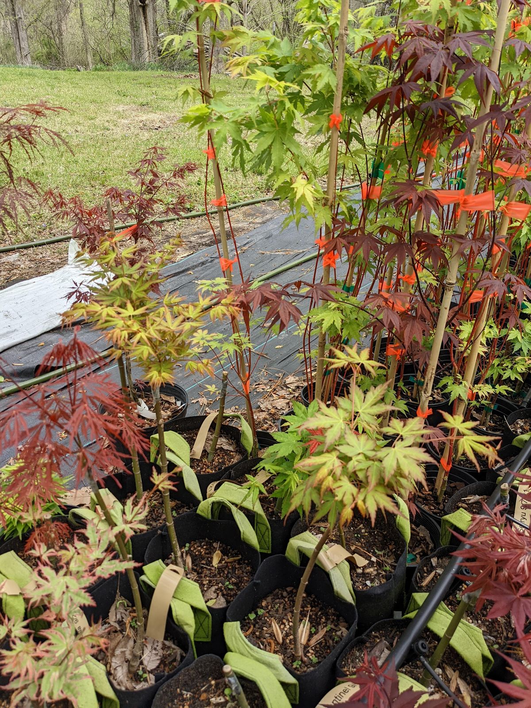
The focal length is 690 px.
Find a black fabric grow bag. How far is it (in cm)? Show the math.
Position in the image: (197, 532)
Edge pixels: (193, 511), (222, 654)
Apparent size = sqrt((222 - 193)**2 + (654 - 511)**2) = 146 px
Real size ~ 31.1 cm
Distance = focal length * real size / apparent size = 690 * 31.1 / 146 = 147.0 cm
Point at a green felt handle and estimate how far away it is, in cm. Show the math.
Position in the image: (183, 603)
Edge pixels: (149, 563), (210, 638)
Apparent size = sqrt((210 - 149)**2 + (638 - 563)**2) = 97 px
Real size ~ 18.0 cm
Distance = focal length * real size / apparent size = 690 * 18.0 / 97 = 128.0 cm
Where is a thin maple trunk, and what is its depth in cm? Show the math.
Position in the image: (225, 241)
Edge pixels: (196, 25), (256, 454)
Apparent size = sqrt((256 - 196)**2 + (454 - 25)**2) = 433 px
Real size ~ 93.4 cm
Distance = focal length * real size / apparent size = 690 * 93.4 / 433 = 148.8 cm
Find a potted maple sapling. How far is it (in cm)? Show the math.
Position in the image: (150, 343)
Edge pixels: (122, 233), (181, 564)
Apparent size = sqrt((181 - 122)**2 + (564 - 233)**2) = 336 px
Real size ~ 57.8 cm
Distance = focal length * real size / apparent size = 690 * 57.8 / 336 = 118.7 cm
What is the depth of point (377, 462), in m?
0.99
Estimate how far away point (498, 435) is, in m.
1.81
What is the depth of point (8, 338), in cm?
225.3
